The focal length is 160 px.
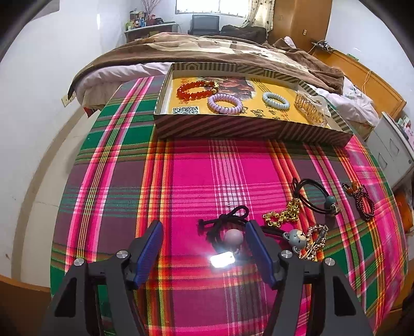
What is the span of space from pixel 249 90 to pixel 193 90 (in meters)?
0.11

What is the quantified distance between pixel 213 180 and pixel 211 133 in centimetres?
5.9

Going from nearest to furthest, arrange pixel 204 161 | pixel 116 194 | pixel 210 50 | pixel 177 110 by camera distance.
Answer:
pixel 116 194 → pixel 204 161 → pixel 177 110 → pixel 210 50

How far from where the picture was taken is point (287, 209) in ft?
0.45

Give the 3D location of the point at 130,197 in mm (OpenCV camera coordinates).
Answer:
(-70, 16, 137)

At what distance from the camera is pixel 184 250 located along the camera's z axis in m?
0.12

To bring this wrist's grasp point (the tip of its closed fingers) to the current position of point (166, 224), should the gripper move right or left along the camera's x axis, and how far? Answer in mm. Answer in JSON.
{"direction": "left", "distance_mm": 32}

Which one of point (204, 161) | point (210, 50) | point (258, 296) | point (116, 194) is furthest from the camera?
point (210, 50)

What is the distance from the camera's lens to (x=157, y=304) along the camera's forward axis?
8.8 centimetres

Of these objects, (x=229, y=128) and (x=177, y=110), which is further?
(x=177, y=110)

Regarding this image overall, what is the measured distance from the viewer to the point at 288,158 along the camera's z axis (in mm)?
178

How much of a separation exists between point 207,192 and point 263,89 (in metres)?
0.28

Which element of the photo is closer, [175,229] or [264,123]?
[175,229]

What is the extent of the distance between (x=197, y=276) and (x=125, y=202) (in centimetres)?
9.0

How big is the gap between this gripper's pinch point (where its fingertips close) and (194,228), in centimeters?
1.1

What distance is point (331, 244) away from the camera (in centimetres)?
11.7

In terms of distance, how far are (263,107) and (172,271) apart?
0.856 ft

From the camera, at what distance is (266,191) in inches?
5.90

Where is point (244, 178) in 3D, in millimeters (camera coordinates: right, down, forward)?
(40, -2, 156)

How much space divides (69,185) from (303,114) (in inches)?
15.37

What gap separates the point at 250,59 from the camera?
651 mm

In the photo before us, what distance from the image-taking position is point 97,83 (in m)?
0.46

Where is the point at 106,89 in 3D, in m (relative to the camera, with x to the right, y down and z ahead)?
(-0.419, -0.383, 0.493)

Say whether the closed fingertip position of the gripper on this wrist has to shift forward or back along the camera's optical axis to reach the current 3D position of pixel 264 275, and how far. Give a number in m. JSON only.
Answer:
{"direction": "back", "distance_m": 0.059}

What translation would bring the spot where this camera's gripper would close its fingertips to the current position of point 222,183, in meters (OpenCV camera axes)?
(0.017, -0.033, 0.021)

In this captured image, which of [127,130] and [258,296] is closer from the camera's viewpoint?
[258,296]

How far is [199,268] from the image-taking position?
108mm
